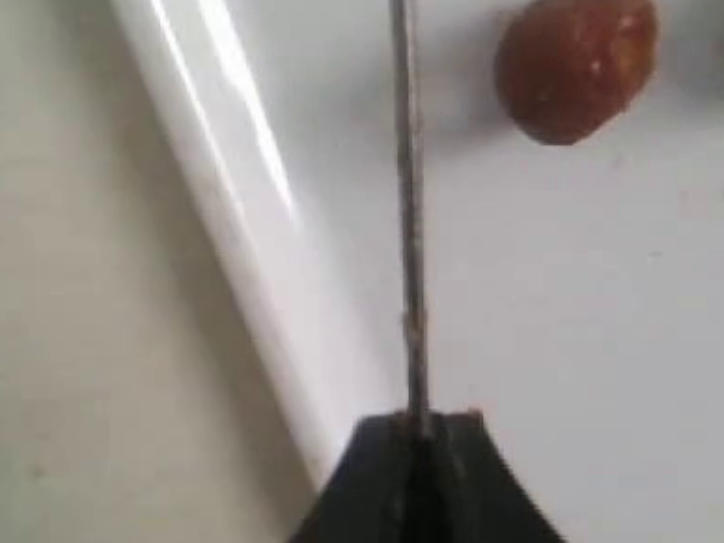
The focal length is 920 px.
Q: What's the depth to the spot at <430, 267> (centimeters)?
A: 17.2
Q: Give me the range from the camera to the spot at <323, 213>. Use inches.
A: 6.6
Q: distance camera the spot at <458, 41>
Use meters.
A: 0.157
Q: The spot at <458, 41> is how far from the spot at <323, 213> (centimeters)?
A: 3.9
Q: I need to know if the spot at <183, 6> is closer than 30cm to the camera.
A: Yep
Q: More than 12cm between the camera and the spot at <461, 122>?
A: Yep
